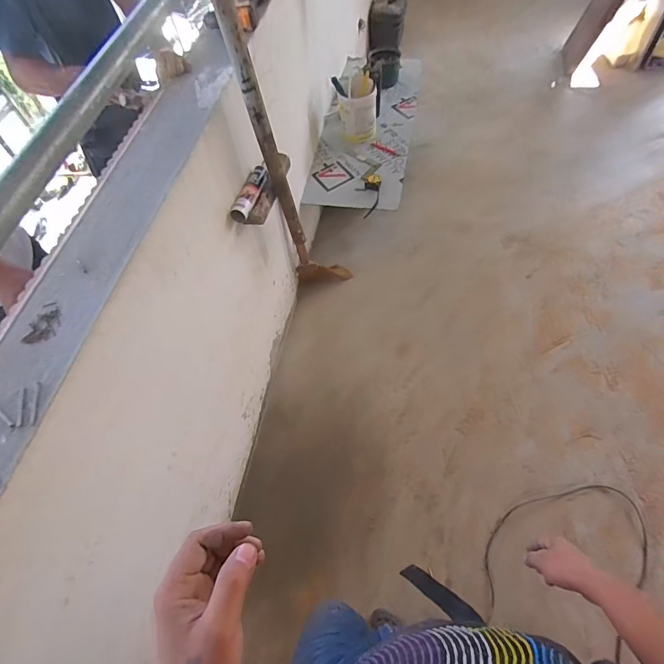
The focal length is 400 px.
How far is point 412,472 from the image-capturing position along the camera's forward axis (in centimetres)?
145.0

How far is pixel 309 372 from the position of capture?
1703mm

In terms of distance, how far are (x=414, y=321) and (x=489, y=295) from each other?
1.141 ft

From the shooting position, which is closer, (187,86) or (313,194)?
(187,86)

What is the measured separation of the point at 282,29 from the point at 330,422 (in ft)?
4.750

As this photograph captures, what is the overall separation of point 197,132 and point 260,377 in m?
0.842

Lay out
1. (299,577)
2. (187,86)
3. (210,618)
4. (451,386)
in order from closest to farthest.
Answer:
(210,618) → (187,86) → (299,577) → (451,386)

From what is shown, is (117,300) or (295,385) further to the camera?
(295,385)

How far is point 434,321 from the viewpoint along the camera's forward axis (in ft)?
6.123

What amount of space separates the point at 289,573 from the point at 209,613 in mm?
1185

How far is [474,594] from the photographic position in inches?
49.34

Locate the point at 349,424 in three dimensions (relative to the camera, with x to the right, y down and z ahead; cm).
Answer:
(7.0, 36.3, 153.3)

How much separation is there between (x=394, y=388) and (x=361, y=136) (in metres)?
1.198

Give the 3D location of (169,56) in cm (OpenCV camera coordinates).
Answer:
(-44.0, -74.1, 114.7)

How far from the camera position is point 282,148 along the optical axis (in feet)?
5.315

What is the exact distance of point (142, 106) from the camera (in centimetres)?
110.5

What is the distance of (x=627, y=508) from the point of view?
1306 mm

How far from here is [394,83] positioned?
220.3 cm

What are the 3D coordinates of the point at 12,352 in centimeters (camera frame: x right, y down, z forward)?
(-55.9, 3.8, 69.7)

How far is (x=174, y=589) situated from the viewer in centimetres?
29.4

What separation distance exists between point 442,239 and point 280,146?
34.38 inches

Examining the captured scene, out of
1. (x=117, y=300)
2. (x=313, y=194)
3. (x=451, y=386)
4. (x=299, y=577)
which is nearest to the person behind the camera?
(x=117, y=300)
